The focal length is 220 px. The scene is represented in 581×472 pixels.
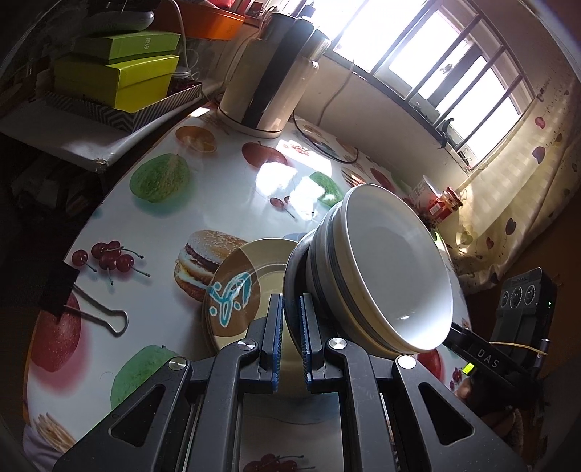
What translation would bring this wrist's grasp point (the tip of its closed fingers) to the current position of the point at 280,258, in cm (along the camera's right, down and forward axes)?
(-0.8, -2.1, 8.4)

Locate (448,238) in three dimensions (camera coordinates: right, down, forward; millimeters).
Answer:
(578, -21, 662)

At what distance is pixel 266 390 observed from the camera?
64mm

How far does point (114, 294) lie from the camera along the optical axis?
0.477 ft

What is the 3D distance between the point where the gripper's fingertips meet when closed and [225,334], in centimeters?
5.8

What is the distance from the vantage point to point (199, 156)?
281mm

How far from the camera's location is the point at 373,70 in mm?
467

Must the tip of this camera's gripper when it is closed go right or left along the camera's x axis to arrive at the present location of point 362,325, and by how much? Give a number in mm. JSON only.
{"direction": "right", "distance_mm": 34}

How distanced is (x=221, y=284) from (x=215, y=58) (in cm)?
63.8

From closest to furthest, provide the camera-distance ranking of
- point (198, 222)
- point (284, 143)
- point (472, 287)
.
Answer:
point (198, 222) → point (284, 143) → point (472, 287)

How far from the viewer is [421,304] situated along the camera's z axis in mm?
135

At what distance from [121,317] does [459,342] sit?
26.1cm

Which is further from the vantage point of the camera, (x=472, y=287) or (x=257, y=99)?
(x=472, y=287)

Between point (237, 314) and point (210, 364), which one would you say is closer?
point (210, 364)

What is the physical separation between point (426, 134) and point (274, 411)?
0.813 m

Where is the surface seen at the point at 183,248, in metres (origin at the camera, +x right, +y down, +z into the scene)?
(-0.104, 0.005, 0.203)

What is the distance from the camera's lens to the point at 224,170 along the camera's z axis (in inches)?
11.38

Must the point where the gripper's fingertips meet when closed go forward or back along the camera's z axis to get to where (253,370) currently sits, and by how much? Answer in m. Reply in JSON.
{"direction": "back", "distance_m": 0.062}

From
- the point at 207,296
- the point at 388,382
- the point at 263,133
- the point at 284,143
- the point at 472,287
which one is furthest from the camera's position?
the point at 472,287

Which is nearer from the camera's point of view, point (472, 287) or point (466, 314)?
point (466, 314)

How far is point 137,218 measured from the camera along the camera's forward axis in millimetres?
192

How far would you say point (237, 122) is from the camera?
35.5 cm

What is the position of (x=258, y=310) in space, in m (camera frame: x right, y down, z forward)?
(-0.026, 0.056, 0.181)

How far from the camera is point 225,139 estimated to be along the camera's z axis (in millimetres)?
332

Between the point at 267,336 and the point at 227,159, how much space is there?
28.8 cm

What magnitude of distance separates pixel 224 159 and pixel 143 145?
15.1 centimetres

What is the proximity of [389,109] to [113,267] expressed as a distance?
744mm
